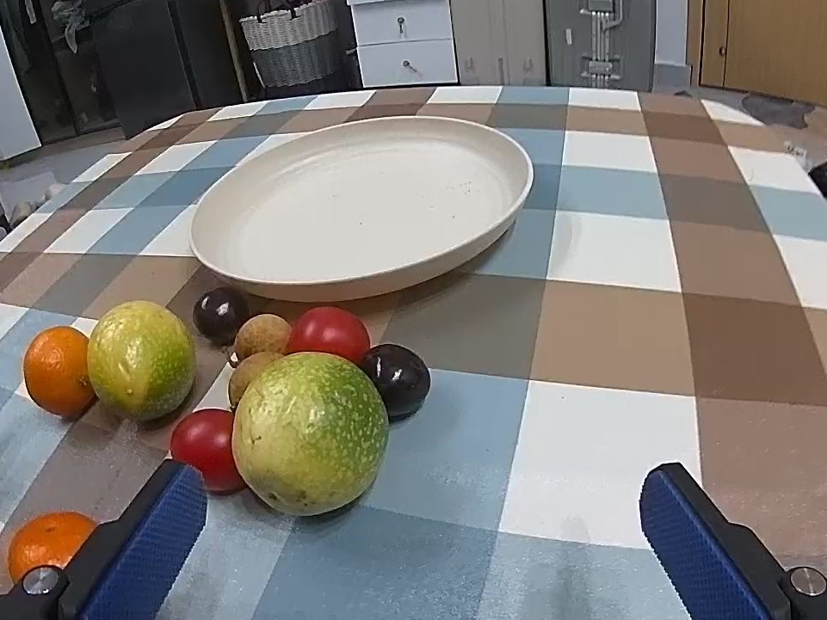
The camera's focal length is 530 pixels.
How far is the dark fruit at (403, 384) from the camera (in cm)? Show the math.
True span ≈ 2.6 cm
Opposite edges: (380, 345), (417, 408)
Span in pixels = √((417 - 380)² + (408 - 345)²) = 73 px
Distance from the camera = focal length × true span / span in pixels = 530 × 2.6 / 73 = 18.9 cm
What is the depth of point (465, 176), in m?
0.325
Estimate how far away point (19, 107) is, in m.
2.157
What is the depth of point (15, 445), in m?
0.200
